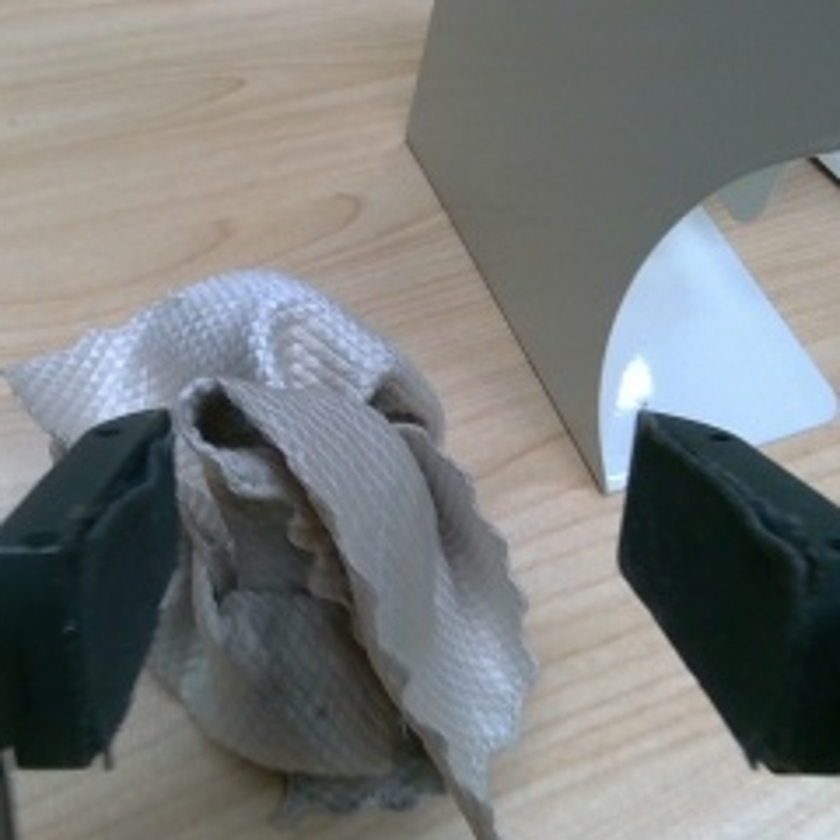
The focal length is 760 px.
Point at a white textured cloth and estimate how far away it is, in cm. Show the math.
Position in the image: (348, 663)
Opposite edges: (175, 298), (425, 791)
Size in the image = sqrt((425 - 175)^2 + (791 - 298)^2) = 553 px
True size ≈ 11.6 cm
Distance = focal length * true size / size in the image = 760 * 11.6 / 553 = 15.9 cm
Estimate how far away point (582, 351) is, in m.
0.195
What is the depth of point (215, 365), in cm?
16.4
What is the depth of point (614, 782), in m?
0.166
